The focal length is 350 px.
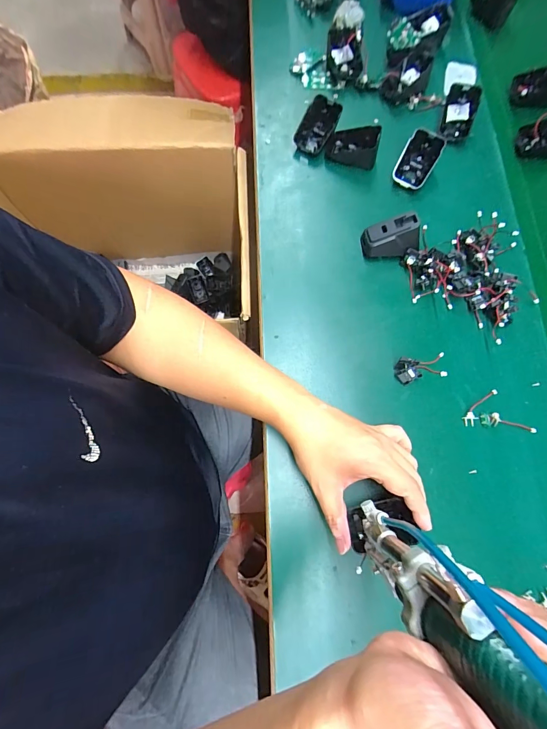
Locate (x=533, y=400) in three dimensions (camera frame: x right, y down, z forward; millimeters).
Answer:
(297, 41, 401)

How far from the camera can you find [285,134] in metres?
0.499

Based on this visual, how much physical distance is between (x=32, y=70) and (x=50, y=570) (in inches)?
40.06

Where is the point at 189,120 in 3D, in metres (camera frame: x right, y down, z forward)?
(-0.165, -0.475, 0.683)

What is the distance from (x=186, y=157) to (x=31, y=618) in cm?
72.1

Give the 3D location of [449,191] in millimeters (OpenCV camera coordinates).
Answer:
(239, -235, 477)

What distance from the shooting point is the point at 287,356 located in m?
0.417

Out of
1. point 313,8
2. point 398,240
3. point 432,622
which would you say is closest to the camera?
point 432,622

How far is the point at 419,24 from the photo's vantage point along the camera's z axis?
519 millimetres

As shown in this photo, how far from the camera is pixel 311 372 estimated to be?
1.359 ft

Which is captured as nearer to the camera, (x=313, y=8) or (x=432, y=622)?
(x=432, y=622)

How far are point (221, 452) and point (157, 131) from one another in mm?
683

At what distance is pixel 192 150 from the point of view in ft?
2.155

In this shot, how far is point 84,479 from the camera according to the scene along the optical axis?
236 millimetres

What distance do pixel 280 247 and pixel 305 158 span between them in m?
0.143

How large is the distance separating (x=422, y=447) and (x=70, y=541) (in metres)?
0.341

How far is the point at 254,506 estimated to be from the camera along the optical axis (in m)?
1.049

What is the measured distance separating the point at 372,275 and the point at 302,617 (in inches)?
15.46

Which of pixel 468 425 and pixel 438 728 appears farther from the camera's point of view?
pixel 468 425

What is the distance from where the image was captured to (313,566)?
0.366 m

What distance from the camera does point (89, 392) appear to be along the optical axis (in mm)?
260

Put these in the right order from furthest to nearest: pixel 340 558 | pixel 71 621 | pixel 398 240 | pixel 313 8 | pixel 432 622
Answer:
pixel 313 8
pixel 398 240
pixel 340 558
pixel 71 621
pixel 432 622

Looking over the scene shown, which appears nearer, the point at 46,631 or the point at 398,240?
the point at 46,631
